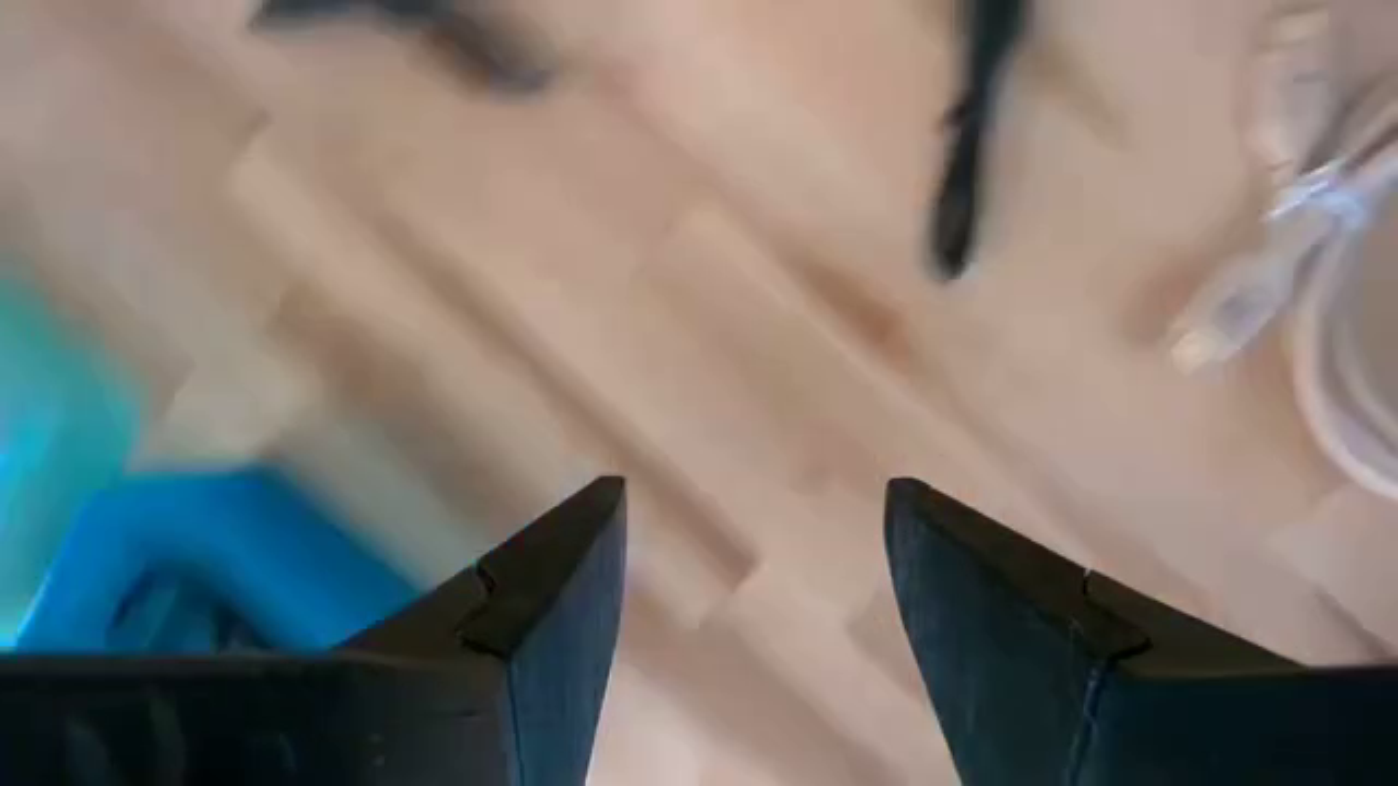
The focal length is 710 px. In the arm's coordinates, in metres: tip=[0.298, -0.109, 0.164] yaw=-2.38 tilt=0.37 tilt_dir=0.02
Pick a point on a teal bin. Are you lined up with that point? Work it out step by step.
Teal bin: at (70, 402)
Where the gripper would land: (855, 408)
Offset right in the image: about -0.334 m
Offset up in the image: about -0.001 m
Image right, in the arm's axes = (cos(yaw), sin(yaw)) = (cos(-2.38), sin(-2.38)) = (-0.724, -0.690)
Image up, in the arm's axes = (-sin(yaw), cos(yaw)) = (0.690, -0.724)
Move = offset right * image right + offset up * image up = -0.334 * (-0.724, -0.690) + (-0.001) * (0.690, -0.724) = (0.241, 0.231) m
Target = tip + move = (0.298, -0.109) + (0.241, 0.231) = (0.539, 0.122) m
Length of the move = sqrt(0.241^2 + 0.231^2) = 0.334 m
Lined up (within 0.02 m)? 0.334 >= 0.02, so no
